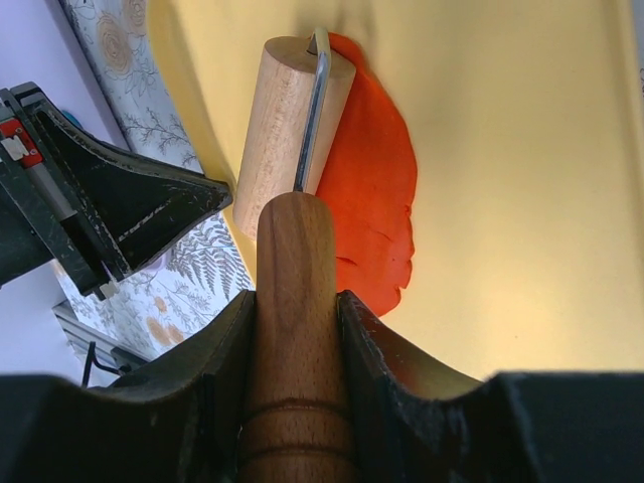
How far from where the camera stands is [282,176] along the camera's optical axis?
199mm

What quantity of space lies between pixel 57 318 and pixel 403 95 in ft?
2.481

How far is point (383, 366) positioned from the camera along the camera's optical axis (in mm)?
83

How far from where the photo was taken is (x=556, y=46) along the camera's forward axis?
0.151 meters

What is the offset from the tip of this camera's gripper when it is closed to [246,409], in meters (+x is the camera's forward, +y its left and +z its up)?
(-0.044, 0.010, -0.021)

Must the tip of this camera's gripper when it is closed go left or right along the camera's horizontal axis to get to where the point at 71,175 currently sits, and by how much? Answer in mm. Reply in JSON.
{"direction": "left", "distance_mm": 110}

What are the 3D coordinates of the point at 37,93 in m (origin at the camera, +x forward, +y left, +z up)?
(0.192, 0.131, 0.068)

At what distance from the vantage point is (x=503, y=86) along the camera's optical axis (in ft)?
0.543

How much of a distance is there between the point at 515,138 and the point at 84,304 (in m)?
0.609

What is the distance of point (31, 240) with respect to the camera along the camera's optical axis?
0.198 m

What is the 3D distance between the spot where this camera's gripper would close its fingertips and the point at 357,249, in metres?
0.090

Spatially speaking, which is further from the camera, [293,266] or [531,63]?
[531,63]

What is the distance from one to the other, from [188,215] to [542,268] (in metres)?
0.189

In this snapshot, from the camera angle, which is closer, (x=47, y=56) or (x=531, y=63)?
(x=531, y=63)

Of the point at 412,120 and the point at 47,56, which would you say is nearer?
the point at 412,120

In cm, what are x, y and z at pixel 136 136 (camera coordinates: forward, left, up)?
(32.8, 14.3, 8.1)

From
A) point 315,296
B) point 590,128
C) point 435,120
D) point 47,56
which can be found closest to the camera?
point 315,296

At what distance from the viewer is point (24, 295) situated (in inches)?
26.94

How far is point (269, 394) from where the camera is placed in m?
0.103

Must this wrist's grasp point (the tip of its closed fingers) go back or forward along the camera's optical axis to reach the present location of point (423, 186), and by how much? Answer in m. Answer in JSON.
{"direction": "forward", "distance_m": 0.055}

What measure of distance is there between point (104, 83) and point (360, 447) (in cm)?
32.8

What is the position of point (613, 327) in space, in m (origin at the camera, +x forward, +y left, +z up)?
(0.183, -0.119, -0.035)

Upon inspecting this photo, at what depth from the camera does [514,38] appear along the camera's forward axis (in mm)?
157

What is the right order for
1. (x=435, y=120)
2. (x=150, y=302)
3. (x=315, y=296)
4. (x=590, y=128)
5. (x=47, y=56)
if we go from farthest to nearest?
(x=150, y=302), (x=47, y=56), (x=435, y=120), (x=590, y=128), (x=315, y=296)

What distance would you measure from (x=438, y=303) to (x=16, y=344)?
73.2 cm

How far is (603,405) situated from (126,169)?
23.0cm

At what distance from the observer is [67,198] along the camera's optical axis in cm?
19.5
